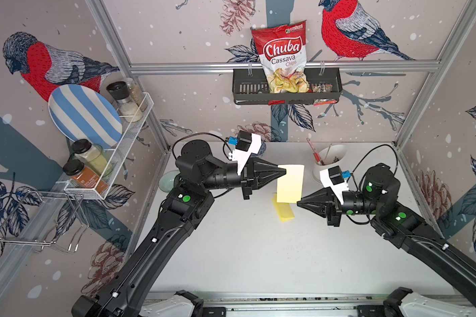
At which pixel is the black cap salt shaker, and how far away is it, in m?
(131, 113), 0.847 m
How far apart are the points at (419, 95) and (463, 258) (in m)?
0.81
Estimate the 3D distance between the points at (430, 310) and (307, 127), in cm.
86.7
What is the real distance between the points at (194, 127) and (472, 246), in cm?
122.5
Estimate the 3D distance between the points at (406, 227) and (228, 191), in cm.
40.7
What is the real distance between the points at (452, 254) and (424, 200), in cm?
69.9
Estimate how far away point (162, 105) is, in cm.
109.6
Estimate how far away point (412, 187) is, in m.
1.10
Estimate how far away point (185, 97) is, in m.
1.08
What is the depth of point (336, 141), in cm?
128.7
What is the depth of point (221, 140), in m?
0.45
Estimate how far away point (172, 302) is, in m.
0.59
